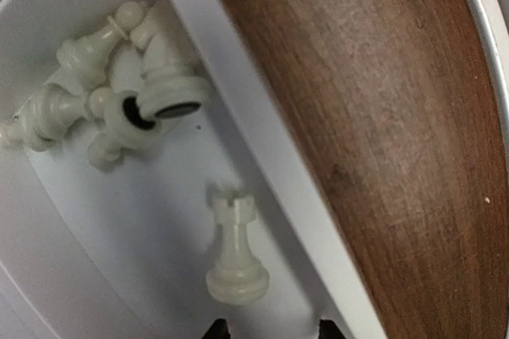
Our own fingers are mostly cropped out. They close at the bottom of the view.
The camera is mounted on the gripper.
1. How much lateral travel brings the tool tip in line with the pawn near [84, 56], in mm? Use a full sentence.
The off-center distance of the pawn near [84, 56] from the gripper centerline is 46 mm to the left.
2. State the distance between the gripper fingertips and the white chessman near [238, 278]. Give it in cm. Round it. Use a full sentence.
The white chessman near [238, 278] lies roughly 3 cm from the fingertips.
